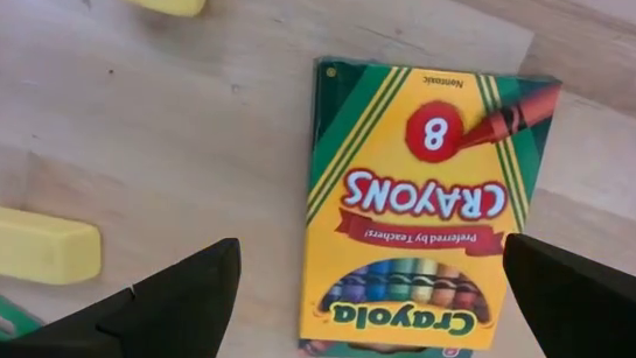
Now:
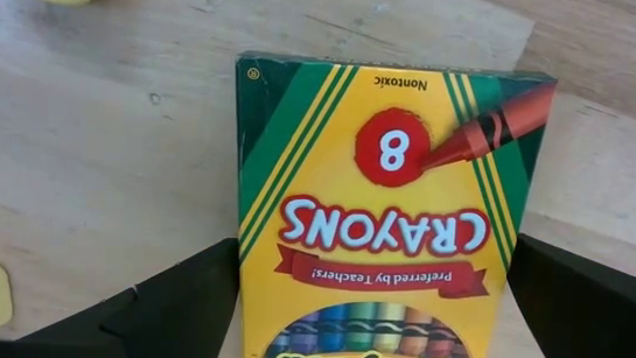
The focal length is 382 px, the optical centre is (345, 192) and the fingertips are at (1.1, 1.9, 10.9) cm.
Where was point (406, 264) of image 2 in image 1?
[441, 226]
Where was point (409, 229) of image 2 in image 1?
[444, 197]
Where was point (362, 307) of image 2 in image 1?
[403, 262]
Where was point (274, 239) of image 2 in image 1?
[337, 204]
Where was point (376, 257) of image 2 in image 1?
[417, 220]
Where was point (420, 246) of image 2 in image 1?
[452, 212]
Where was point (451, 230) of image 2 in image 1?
[477, 199]
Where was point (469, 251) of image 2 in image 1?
[491, 216]
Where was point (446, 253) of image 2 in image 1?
[472, 218]
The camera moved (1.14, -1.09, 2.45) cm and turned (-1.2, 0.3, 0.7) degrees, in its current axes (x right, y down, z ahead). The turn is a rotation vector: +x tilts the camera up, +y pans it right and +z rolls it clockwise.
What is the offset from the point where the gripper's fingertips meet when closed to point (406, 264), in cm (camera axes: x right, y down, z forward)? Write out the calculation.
Same point in image 1: (441, 226)
Lens distortion: small
With the camera's turn undone = (441, 226) rotated by (1.2, -0.3, -0.7) degrees = (439, 217)
Shift in y = 217 - 264 = -47 px
Pixels from centre = 217 - 192 = 25 px
Depth = (focal length * move down - pixels from centre * move ahead) / shift = (382 * (-1.09) - 25 * 2.45) / (-47) = (-416.38 - 61.25) / (-47) = -477.63 / (-47) = 10.2 cm
Right of the camera = (x - centre x) * depth / focal length = (406 - 345) * 10.2 / 382 = 1.6 cm
Down from the camera = (y - centre y) * depth / focal length = (264 - 192) * 10.2 / 382 = 1.9 cm
From the fingertips = (right, down, depth) - fingertips = (1.6, 1.9, 10.2) - (1.1, 1.9, 10.9) = (0.5, 0.0, -0.7) cm
Between the fingers? yes
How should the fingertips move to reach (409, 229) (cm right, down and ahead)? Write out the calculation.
Same point in image 1: (444, 197)
Lens distortion: small
With the camera's turn undone = (444, 197) rotated by (1.2, -0.3, -0.7) degrees = (442, 188)
Shift in y = 188 - 229 = -41 px
Pixels from centre = 188 - 192 = -4 px
Depth = (focal length * move down - pixels from centre * move ahead) / shift = (382 * (-1.09) - (-4) * 2.45) / (-41) = (-416.38 - (-9.8)) / (-41) = -406.58 / (-41) = 9.9 cm
Right of the camera = (x - centre x) * depth / focal length = (409 - 345) * 9.9 / 382 = 1.7 cm
Down from the camera = (y - centre y) * depth / focal length = (229 - 192) * 9.9 / 382 = 1.0 cm
From the fingertips = (right, down, depth) - fingertips = (1.7, 1.0, 9.9) - (1.1, 1.9, 10.9) = (0.6, -0.9, -1.0) cm
Between the fingers? maybe
